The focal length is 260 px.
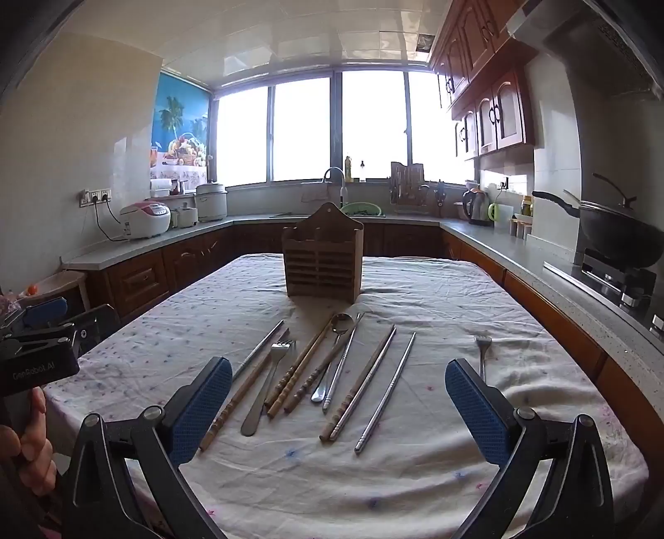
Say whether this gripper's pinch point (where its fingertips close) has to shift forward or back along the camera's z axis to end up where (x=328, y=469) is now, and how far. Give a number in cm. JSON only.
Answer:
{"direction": "forward", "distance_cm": 3.7}

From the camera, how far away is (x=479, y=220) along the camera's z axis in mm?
1456

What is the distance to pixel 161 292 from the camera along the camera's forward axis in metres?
1.076

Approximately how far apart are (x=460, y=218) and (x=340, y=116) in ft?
4.649

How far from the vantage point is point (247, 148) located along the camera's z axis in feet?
7.281

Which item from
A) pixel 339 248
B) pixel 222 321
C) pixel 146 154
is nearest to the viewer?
pixel 222 321

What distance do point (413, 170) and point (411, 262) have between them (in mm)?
1357

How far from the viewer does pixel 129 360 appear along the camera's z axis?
10.73 inches

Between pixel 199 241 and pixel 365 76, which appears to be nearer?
pixel 199 241

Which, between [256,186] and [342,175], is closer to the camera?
[342,175]

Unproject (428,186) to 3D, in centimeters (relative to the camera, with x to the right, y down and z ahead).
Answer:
(68.7, -74.0, 174.8)

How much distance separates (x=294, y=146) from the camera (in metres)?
2.172

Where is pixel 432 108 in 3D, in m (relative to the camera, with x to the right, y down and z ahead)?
(0.873, -1.625, 1.831)

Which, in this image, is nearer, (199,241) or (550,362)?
(550,362)

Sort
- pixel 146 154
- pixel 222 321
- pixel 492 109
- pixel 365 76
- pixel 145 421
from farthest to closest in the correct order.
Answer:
pixel 365 76 → pixel 146 154 → pixel 492 109 → pixel 222 321 → pixel 145 421

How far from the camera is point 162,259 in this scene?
41.97 inches

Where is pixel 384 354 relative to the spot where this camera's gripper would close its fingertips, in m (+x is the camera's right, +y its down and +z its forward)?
(0.061, 0.055, 0.195)

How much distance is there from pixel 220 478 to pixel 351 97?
262.2cm

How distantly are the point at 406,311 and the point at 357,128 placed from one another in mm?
2165

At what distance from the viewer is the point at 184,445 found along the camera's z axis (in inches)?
2.27

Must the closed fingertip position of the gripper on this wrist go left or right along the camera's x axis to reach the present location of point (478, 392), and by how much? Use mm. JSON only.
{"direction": "right", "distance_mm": 48}

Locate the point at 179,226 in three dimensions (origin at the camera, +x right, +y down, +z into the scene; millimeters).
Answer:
(-1061, -394, 1454)

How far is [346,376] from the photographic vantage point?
28.6cm

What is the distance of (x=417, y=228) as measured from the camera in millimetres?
1514

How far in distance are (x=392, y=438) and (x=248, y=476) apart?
12.9cm

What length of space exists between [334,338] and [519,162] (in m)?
1.620

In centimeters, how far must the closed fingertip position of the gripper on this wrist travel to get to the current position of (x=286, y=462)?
12.5
